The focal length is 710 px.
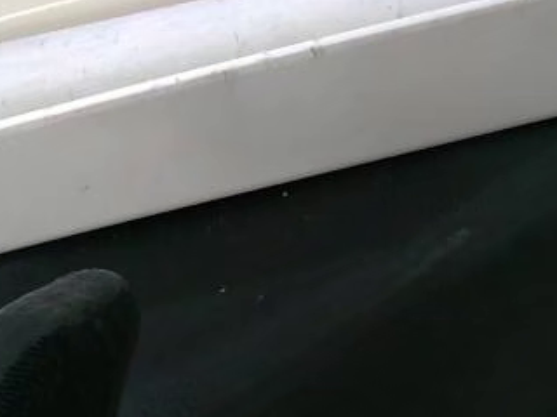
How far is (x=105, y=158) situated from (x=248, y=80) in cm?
3.8

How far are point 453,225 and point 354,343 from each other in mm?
37

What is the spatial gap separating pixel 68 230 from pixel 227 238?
3.8cm

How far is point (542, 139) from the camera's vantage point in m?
0.17

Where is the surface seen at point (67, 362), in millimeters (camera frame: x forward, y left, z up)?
(78, 23, -17)

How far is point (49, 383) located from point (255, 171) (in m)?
0.10

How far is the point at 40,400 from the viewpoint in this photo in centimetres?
7.2

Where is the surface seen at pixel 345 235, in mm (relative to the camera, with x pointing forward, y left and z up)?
(169, -16, -6)

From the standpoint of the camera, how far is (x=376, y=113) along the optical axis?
16.5 cm

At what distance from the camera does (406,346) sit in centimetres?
15.9

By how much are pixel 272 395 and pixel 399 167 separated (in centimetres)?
6.6

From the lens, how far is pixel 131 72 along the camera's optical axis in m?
0.16

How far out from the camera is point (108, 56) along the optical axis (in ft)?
0.51

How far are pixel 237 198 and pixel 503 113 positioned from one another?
6.9 centimetres

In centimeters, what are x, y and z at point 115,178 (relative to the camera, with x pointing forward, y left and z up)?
(16.9, 3.8, 0.7)

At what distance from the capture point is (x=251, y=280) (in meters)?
0.17

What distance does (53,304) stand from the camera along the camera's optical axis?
0.272ft

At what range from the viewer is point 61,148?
6.35 inches
